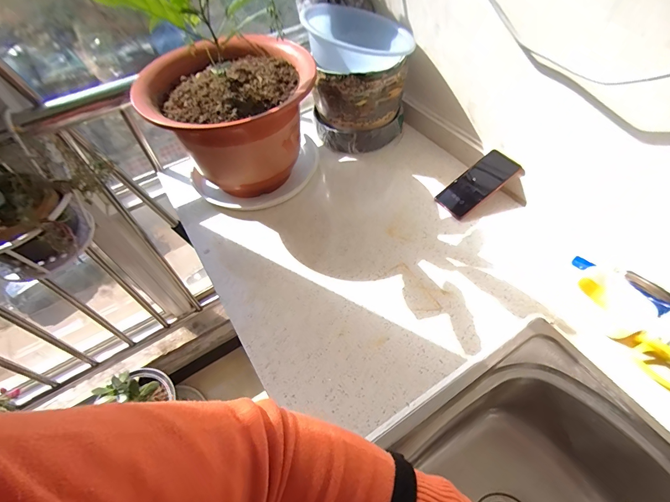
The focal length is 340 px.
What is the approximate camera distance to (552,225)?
25.67 inches

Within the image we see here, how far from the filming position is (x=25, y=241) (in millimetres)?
529

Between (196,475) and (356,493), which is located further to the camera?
(356,493)

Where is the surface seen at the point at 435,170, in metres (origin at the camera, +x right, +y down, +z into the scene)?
(0.226, -0.182, 0.762)

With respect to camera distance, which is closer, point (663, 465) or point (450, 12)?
point (663, 465)

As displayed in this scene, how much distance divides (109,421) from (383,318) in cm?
41.7

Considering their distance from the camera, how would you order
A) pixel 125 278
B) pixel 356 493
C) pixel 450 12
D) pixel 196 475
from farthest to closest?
1. pixel 125 278
2. pixel 450 12
3. pixel 356 493
4. pixel 196 475

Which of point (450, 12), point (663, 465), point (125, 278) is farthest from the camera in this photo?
point (125, 278)

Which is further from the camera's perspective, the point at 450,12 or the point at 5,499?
the point at 450,12

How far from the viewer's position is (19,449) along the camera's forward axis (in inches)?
6.26

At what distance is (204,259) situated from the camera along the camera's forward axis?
2.133 ft

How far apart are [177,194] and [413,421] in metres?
0.884

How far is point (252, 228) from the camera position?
68.4cm

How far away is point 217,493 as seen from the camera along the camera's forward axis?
0.215m

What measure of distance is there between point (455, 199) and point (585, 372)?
361mm

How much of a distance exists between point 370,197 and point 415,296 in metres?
0.250

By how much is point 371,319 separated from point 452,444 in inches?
10.24

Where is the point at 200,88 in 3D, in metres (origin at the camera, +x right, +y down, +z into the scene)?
(-0.248, -0.299, 0.623)

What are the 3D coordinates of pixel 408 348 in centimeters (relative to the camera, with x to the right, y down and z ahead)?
(11.4, 15.1, 52.6)

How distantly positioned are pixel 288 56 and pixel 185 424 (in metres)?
0.641

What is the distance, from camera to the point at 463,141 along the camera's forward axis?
742 millimetres

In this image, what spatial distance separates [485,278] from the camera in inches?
23.09

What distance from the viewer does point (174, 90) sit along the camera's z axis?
641mm
